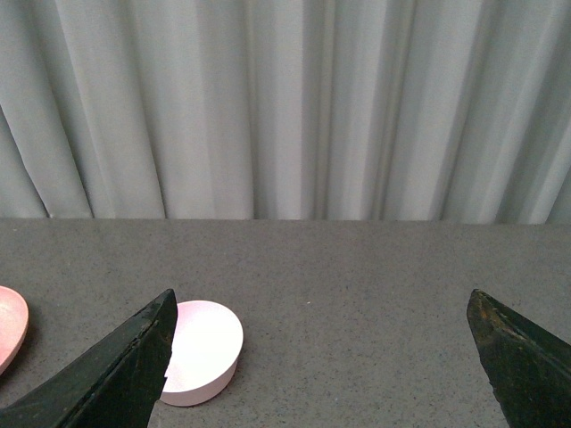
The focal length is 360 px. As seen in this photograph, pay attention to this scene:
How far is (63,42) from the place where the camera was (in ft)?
1.792

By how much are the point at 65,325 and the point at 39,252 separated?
20.8 centimetres

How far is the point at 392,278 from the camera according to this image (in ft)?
1.807

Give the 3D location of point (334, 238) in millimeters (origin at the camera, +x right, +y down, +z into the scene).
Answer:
(88, 37, 650)

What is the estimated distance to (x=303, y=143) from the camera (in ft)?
2.076

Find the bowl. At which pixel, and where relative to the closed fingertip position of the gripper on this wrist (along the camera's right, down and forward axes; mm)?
(203, 350), offset (-108, 139, 331)

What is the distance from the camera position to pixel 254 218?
74.8cm

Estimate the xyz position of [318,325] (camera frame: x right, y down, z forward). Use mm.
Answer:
(42, 141, 470)

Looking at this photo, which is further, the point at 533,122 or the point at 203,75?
the point at 533,122

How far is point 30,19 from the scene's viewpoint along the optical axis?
0.535 metres

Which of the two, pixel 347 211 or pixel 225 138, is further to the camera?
pixel 347 211

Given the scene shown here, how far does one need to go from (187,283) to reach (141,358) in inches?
18.94

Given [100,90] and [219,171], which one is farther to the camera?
[219,171]

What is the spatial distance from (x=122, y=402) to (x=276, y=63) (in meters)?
0.577

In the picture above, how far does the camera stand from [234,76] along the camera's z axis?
0.577m

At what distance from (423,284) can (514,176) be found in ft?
1.075

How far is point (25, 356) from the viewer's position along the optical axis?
1.398 ft

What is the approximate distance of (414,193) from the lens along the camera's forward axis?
27.58 inches
